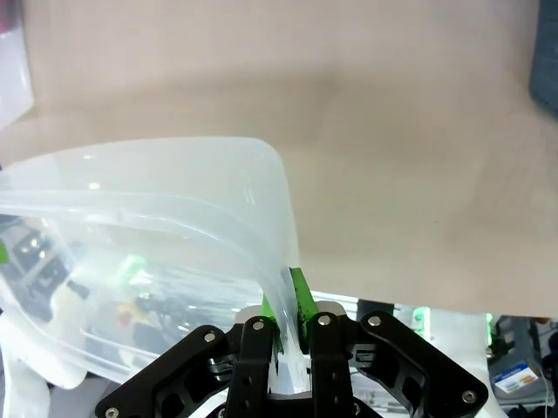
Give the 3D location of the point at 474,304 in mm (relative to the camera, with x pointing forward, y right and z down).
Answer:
(382, 280, 128)

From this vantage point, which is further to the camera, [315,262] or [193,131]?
[315,262]

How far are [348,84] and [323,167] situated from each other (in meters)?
0.094

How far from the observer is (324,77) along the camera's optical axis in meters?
0.280

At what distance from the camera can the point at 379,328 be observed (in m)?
0.099

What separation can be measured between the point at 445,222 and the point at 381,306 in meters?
0.163

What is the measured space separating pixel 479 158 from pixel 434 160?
0.167 feet

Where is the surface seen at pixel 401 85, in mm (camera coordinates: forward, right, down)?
(264, 114, -121)

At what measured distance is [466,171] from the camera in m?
0.289

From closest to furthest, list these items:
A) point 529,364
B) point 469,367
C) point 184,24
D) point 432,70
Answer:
point 432,70 → point 184,24 → point 469,367 → point 529,364

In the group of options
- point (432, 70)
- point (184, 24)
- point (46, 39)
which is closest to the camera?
point (432, 70)

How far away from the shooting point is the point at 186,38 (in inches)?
11.36

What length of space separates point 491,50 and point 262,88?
0.230m

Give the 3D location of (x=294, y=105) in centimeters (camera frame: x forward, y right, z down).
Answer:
(30.5, 1.5, -11.0)

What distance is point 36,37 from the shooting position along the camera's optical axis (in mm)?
319

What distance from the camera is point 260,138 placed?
0.334 m

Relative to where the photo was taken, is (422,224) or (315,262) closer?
(422,224)

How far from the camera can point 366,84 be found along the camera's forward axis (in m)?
0.273

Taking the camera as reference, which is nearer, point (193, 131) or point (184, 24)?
point (184, 24)

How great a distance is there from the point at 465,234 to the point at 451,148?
112 mm

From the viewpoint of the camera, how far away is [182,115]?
0.342 meters

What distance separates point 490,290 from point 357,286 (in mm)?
194

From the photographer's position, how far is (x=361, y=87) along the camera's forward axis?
0.907ft
